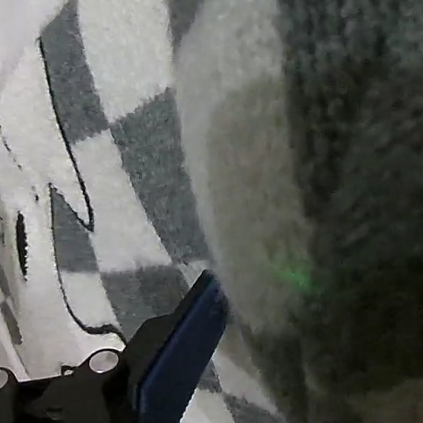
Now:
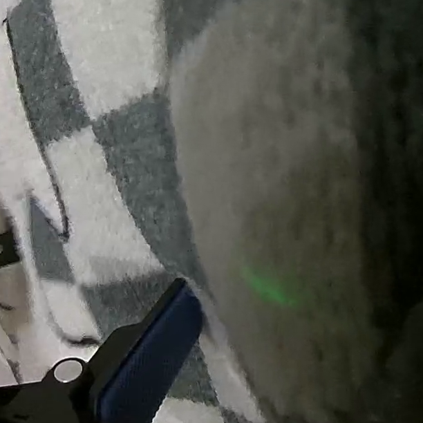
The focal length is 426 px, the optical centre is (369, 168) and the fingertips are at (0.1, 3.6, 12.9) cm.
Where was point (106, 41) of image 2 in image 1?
[126, 53]
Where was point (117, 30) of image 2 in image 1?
[136, 44]
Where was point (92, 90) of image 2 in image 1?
[111, 97]
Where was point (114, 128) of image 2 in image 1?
[129, 130]
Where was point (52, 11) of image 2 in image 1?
[80, 29]
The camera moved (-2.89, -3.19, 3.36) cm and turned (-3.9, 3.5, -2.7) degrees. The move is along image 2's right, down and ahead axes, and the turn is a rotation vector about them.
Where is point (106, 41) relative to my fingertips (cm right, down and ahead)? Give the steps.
Match in image 1: (126, 53)
Lens distortion: too large to triangulate
Depth by eye ~ 11.5 cm
Right of the camera ~ -8.6 cm
Down from the camera ~ -4.2 cm
Offset = (right, down, depth) - fingertips = (-8.6, -4.2, 11.5) - (0.1, 3.6, 12.9) = (-8.7, -7.8, -1.4) cm
Between the fingers? no
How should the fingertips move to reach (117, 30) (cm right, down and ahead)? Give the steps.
Match in image 1: (136, 44)
Lens distortion: too large to triangulate
Depth by eye ~ 11.0 cm
Right of the camera ~ -7.8 cm
Down from the camera ~ -4.3 cm
Offset = (right, down, depth) - fingertips = (-7.8, -4.3, 11.0) - (0.1, 3.6, 12.9) = (-7.9, -7.9, -1.9) cm
Between the fingers? no
